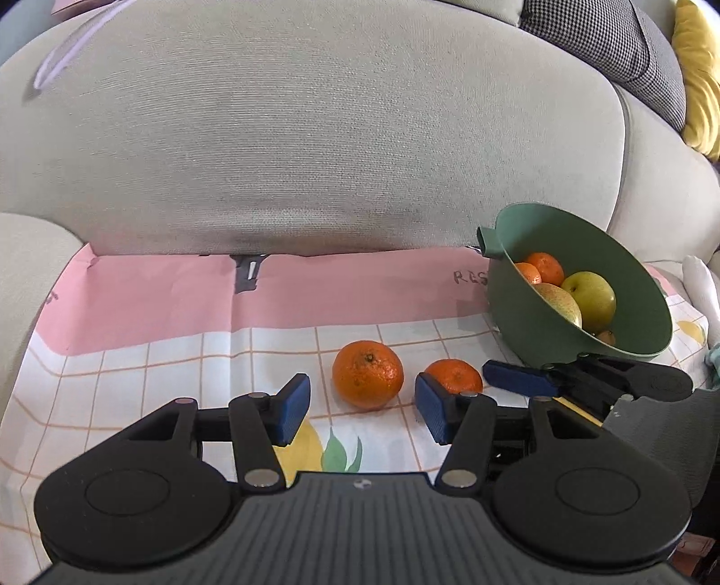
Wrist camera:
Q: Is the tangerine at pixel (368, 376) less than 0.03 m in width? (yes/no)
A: No
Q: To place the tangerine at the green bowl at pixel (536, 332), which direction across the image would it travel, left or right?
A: Right
